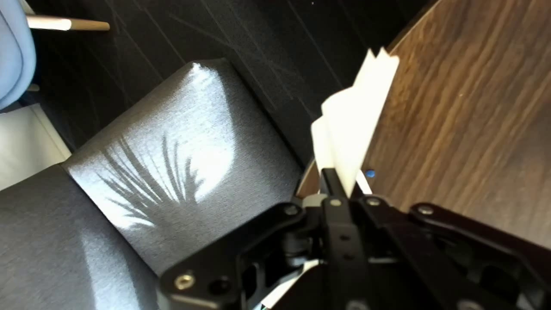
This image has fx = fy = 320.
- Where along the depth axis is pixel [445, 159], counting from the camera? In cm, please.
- 19.1 cm
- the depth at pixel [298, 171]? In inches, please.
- 44.9 in
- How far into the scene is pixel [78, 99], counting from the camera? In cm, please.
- 146.7 cm
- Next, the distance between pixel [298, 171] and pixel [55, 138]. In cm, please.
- 124.5 cm
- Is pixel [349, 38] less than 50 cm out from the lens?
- no
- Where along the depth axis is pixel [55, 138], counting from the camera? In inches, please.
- 61.1 in
